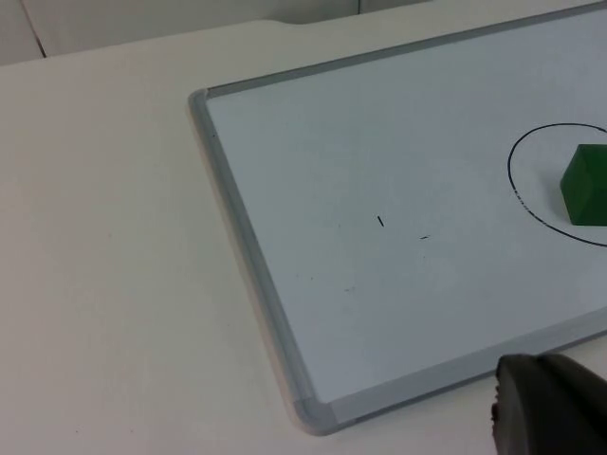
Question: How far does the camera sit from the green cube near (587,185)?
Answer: ~46.4 centimeters.

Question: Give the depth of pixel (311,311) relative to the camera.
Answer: ~44.0 centimeters.

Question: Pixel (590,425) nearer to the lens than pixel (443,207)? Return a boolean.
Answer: True

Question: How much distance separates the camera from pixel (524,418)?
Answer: ~9.7 centimeters.

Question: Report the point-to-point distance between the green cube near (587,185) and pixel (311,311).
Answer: ~24.0 centimeters.

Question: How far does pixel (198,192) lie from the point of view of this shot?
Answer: ~52.6 centimeters.

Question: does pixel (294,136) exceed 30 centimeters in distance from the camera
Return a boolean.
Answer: True

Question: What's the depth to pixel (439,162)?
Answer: ~54.4 centimeters.

